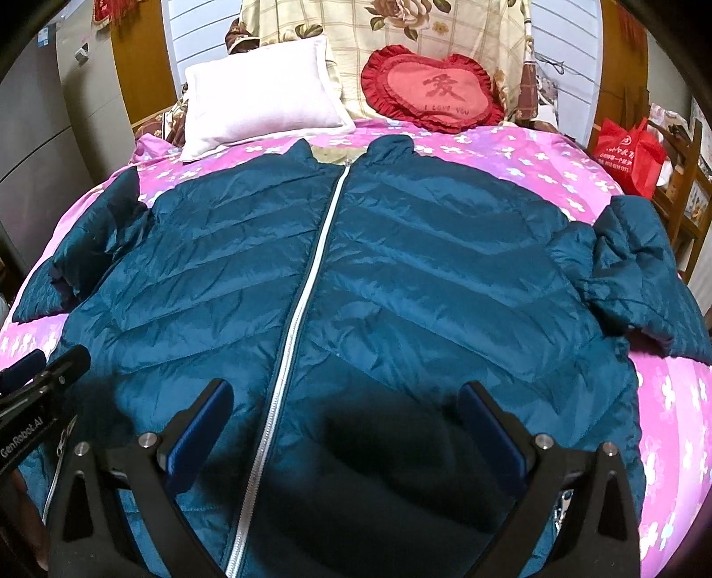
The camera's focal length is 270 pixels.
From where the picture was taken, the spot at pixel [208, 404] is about 3.5 inches away.
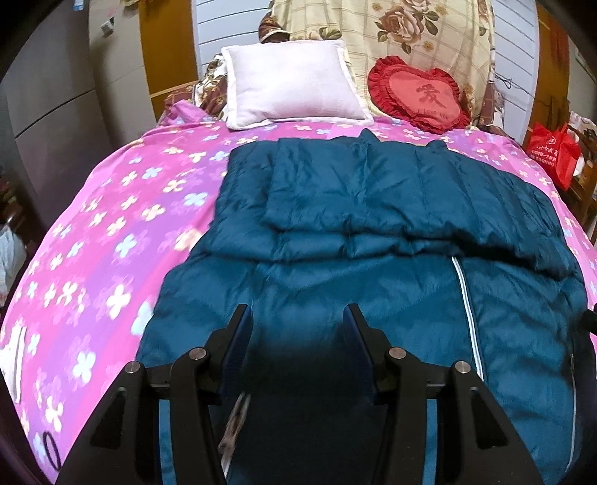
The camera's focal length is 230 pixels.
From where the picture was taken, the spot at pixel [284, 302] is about 6.7 inches away.
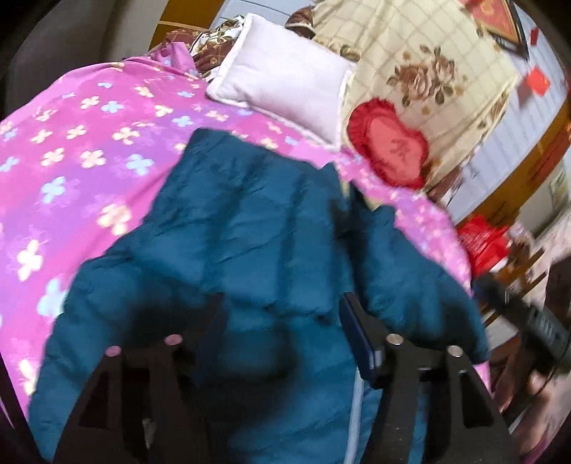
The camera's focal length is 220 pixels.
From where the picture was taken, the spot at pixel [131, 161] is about 8.5 inches away.
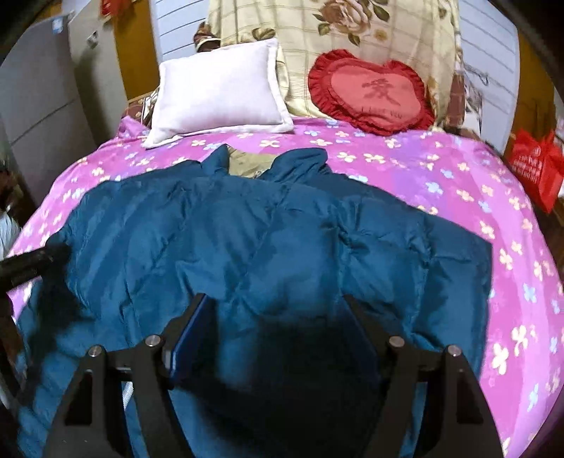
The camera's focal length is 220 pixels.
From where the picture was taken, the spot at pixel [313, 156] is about 10.7 inches away.
